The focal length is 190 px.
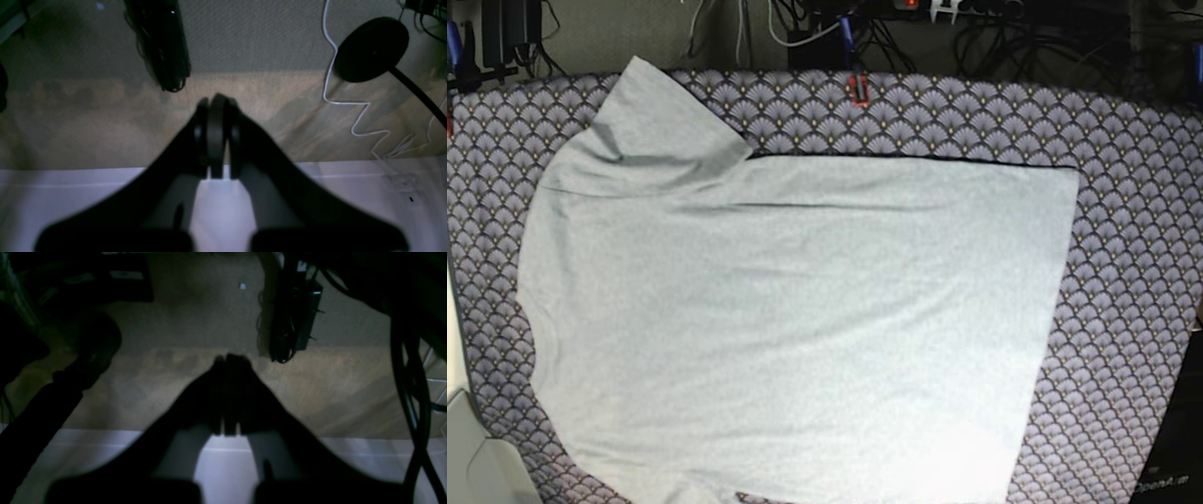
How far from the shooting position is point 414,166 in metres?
0.587

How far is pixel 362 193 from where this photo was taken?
1.781ft

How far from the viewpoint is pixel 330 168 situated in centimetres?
57.1

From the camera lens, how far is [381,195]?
541 millimetres
